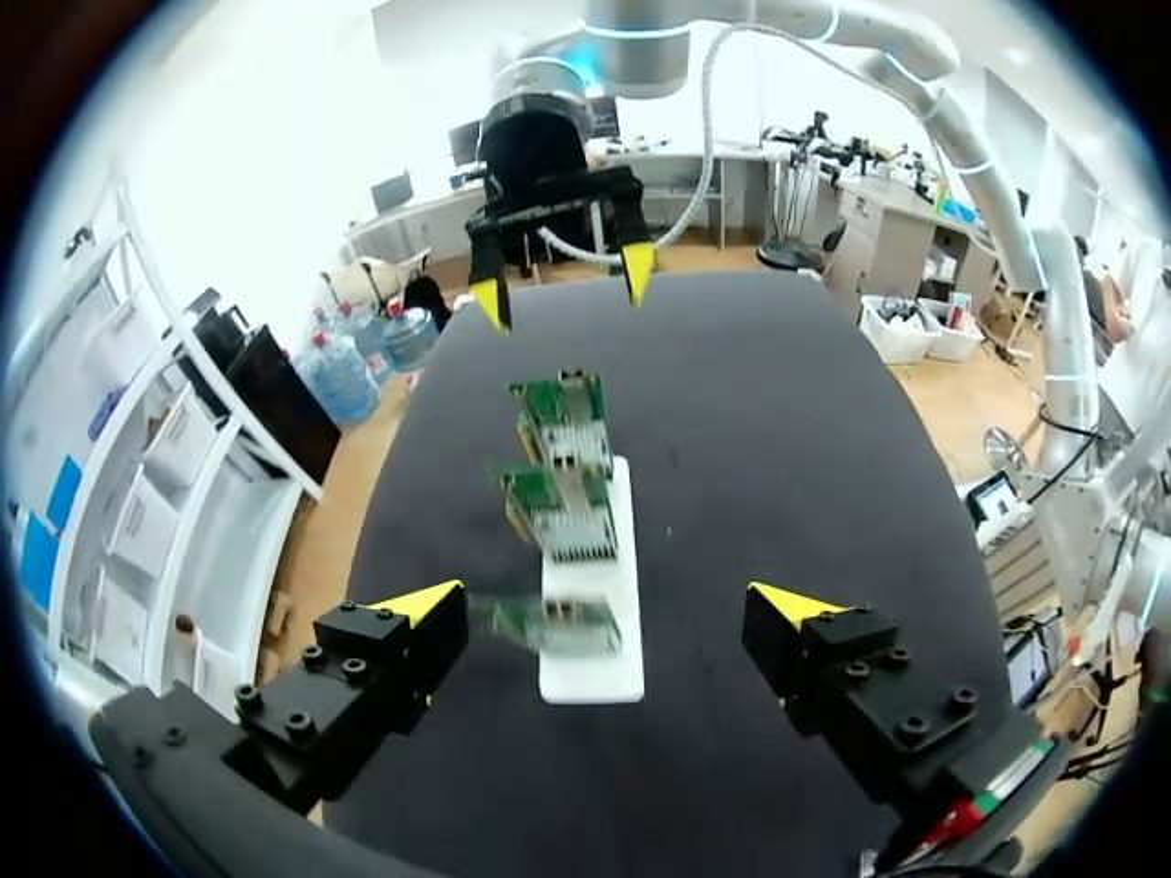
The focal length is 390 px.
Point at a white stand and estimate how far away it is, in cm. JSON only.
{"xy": [612, 677], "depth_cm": 25.7}
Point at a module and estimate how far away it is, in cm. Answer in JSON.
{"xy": [555, 503], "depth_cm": 23.2}
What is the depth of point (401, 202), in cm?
195.1
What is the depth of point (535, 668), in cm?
27.0
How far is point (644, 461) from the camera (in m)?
0.39
